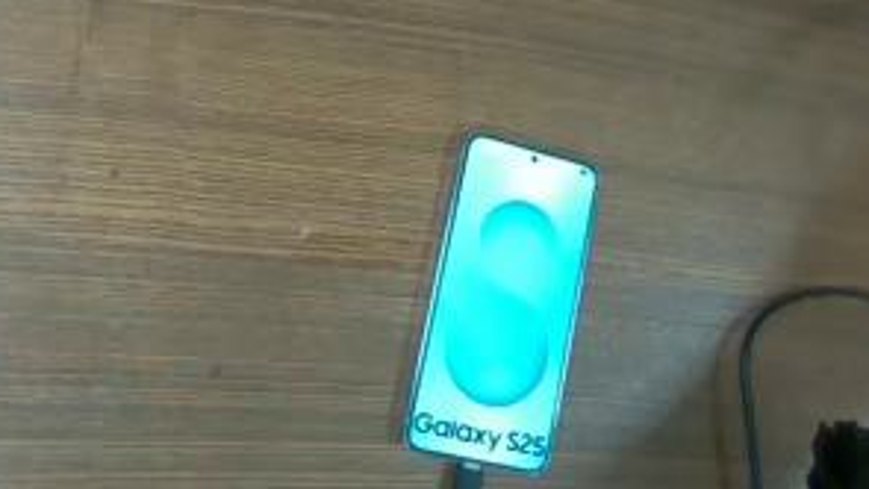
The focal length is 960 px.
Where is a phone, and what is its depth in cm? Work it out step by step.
Pixel: (519, 231)
Opposite edges: (474, 459), (535, 150)
Apparent span = √((535 − 474)² + (459 − 150)²) = 315 px
Actual span ≈ 14.4 cm
Distance from the camera = focal length × actual span / apparent span = 960 × 14.4 / 315 = 43.9 cm
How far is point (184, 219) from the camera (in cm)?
41.0
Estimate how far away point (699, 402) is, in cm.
47.0
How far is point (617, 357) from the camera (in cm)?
46.0
